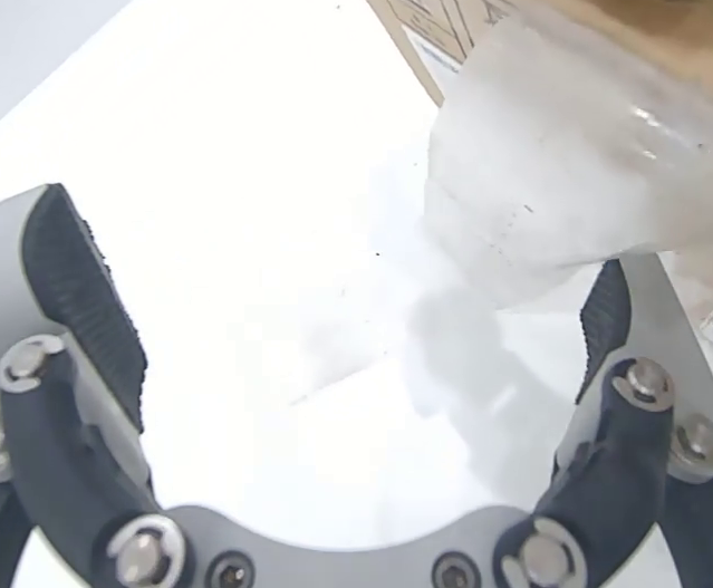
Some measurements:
distance camera the spot at (x=228, y=541)
Somewhere near 6.8 cm.

Taking 20 cm as the threshold, is the spot at (x=163, y=476) beyond it from the camera?
Yes.

Need to know the nearer one: the spot at (x=213, y=279) or the spot at (x=436, y=309).
Pretty sure it's the spot at (x=436, y=309).

